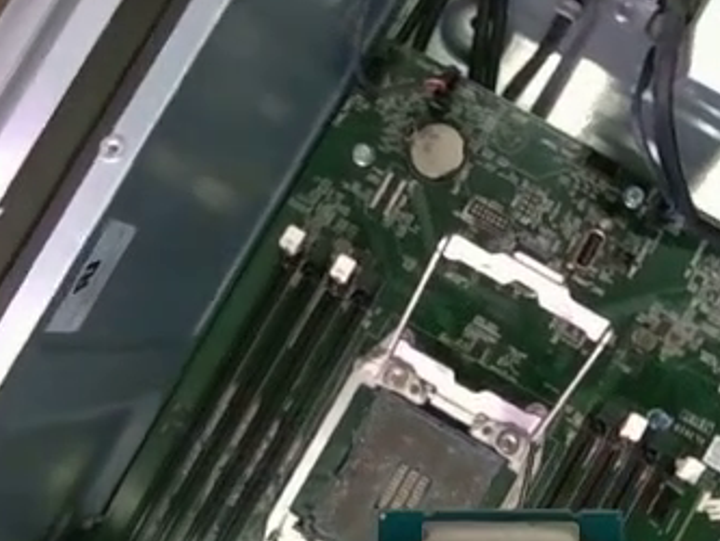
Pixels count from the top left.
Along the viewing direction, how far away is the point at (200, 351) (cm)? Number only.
32.0
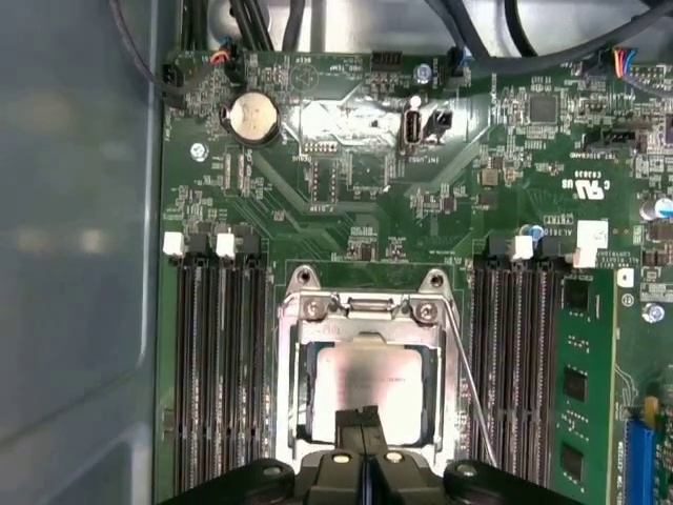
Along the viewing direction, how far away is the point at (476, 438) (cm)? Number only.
17.4
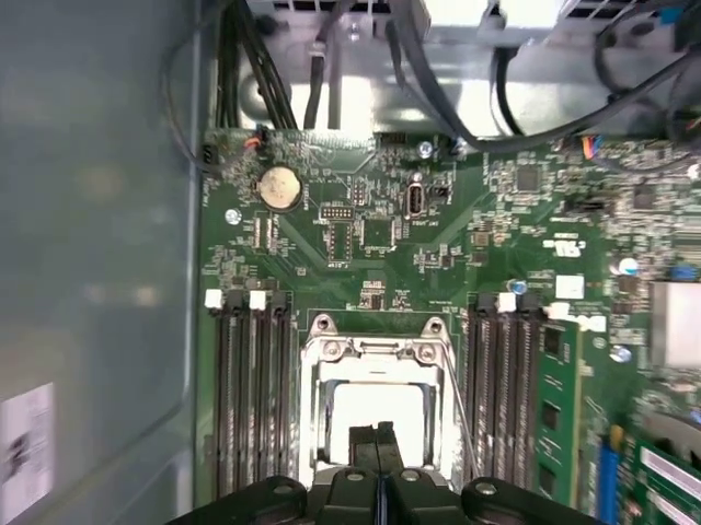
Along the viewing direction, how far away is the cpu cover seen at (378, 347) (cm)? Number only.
21.0
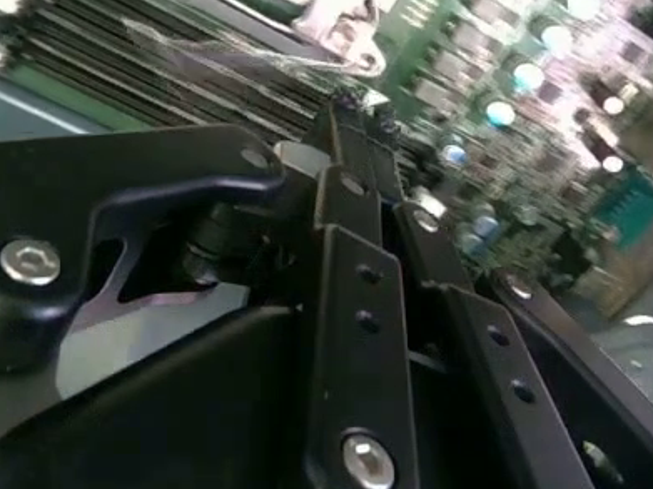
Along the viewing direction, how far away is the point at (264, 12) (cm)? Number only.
19.7
